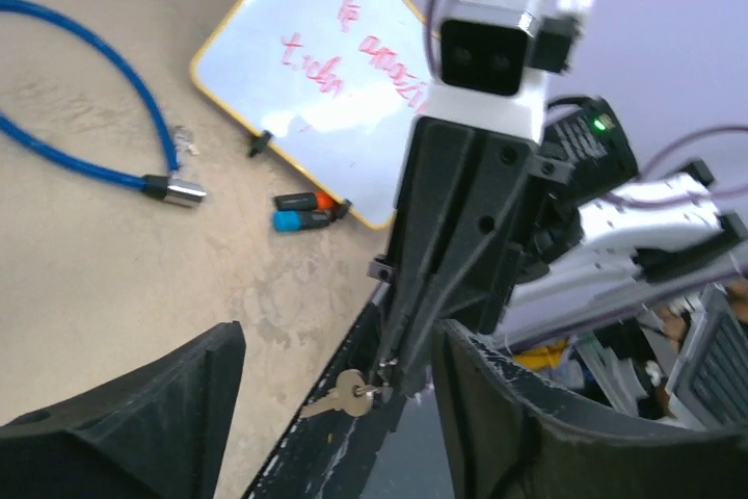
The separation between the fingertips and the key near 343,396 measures five centimetres.
